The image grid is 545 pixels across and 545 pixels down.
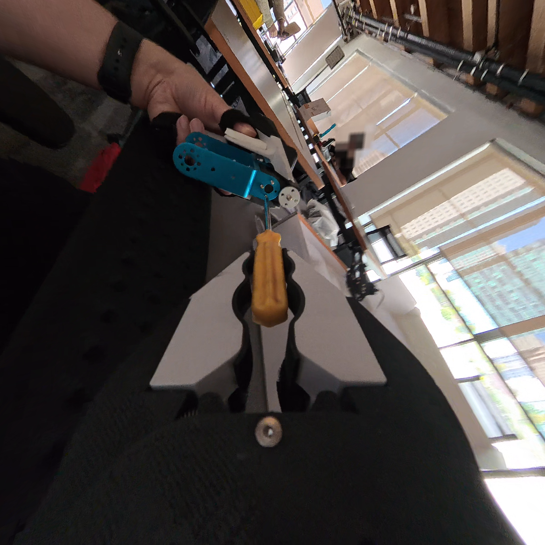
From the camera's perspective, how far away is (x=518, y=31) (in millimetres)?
2854

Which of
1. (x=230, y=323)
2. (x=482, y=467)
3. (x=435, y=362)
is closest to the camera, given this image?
(x=230, y=323)

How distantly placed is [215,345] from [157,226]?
16.1 cm

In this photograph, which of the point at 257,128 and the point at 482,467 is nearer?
the point at 257,128

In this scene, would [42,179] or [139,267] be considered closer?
[139,267]

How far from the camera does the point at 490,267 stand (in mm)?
2982

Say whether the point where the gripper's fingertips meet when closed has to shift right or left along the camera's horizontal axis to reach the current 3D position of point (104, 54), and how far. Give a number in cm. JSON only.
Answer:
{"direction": "left", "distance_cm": 14.7}

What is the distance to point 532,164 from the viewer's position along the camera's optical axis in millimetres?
2928

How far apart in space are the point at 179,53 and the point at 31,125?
1135 millimetres

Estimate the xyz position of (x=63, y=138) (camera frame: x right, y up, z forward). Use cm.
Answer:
(-26.9, 17.2, 29.4)

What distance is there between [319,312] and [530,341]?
12.511 ft

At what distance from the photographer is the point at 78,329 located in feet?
0.398

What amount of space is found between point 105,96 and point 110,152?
721 millimetres

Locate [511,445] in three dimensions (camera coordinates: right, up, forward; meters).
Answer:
(2.427, -1.761, 2.324)

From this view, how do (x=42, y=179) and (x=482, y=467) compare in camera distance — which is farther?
(x=482, y=467)

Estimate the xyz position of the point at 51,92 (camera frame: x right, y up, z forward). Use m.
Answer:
(-0.959, 0.782, 0.992)

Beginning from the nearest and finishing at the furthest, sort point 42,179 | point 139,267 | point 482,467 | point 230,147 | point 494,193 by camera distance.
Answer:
point 139,267, point 230,147, point 42,179, point 482,467, point 494,193

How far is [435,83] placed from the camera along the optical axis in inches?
171.49

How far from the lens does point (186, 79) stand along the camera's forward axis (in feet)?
0.751

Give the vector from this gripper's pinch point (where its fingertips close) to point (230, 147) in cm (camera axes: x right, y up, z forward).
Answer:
(-3.9, 10.9, 7.1)

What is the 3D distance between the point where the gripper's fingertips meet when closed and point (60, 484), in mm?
128

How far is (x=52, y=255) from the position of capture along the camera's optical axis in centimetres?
21.7

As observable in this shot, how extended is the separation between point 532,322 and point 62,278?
393.0cm

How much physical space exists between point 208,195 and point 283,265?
0.203 meters

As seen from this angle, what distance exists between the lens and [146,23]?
0.927 metres

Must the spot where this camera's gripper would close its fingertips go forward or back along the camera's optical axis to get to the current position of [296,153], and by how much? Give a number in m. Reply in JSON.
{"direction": "forward", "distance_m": 0.188}

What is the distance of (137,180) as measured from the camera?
206 mm
